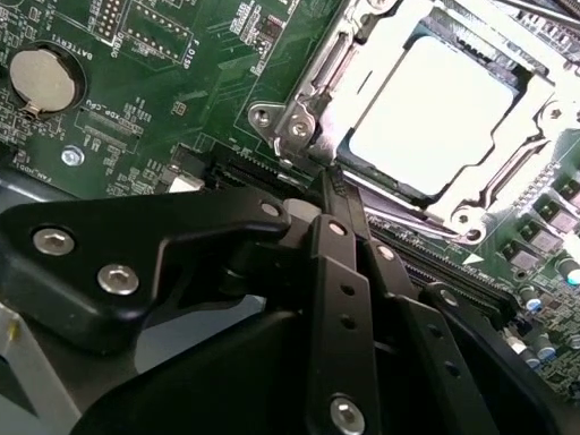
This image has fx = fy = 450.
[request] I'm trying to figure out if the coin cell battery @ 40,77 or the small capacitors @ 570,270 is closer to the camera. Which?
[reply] Between the coin cell battery @ 40,77 and the small capacitors @ 570,270, the one more in the foreground is the coin cell battery.
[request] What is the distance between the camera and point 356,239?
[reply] The image puts point 356,239 at a depth of 12.7 centimetres.
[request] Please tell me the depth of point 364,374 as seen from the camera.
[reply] In camera coordinates, point 364,374 has a depth of 7.3 centimetres.
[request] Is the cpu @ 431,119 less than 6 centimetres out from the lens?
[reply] No.
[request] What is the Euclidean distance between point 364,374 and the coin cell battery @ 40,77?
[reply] The actual distance between point 364,374 and the coin cell battery @ 40,77 is close to 13.5 centimetres.
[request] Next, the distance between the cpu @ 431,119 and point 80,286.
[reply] In the real scene, the cpu @ 431,119 and point 80,286 are separated by 11.6 centimetres, point to point.
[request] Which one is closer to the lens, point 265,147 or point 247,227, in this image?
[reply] Between point 265,147 and point 247,227, the one more in the foreground is point 247,227.
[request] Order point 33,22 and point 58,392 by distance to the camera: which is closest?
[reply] Comparing point 33,22 and point 58,392, the smaller distance from the camera belongs to point 58,392.
